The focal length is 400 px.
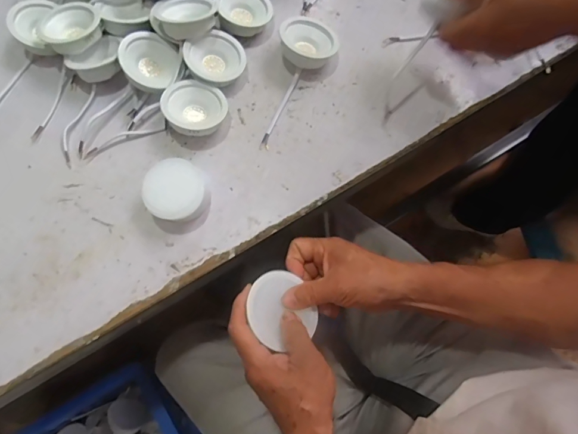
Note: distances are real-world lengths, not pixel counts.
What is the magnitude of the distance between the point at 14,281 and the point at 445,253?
1.094 meters

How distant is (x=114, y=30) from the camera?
0.480 meters

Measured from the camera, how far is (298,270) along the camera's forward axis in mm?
395

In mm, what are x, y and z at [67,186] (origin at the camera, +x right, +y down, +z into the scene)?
(-249, -35, 447)

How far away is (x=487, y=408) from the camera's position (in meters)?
0.311

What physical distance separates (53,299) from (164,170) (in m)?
0.176

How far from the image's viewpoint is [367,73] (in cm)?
48.8

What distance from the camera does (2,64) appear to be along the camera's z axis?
496mm

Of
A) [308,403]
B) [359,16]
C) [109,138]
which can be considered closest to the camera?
[308,403]

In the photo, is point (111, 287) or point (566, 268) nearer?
point (566, 268)

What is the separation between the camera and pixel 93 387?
693 millimetres

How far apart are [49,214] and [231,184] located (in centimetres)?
20.3

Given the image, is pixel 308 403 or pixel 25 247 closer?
pixel 308 403

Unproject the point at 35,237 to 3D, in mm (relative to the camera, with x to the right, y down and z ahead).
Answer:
(-276, 22, 432)

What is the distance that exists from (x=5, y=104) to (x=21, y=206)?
13.4 cm

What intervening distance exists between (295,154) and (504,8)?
24.2 cm

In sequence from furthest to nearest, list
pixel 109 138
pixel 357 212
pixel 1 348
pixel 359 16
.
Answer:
pixel 357 212 → pixel 359 16 → pixel 109 138 → pixel 1 348

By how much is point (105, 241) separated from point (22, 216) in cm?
10.1

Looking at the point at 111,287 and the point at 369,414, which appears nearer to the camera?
the point at 111,287

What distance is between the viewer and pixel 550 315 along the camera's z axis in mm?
353

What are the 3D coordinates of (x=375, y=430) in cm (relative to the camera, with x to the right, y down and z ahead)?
(9.5, 23.4, 43.6)

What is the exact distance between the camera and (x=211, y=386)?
531 millimetres

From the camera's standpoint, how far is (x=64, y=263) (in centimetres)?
42.3
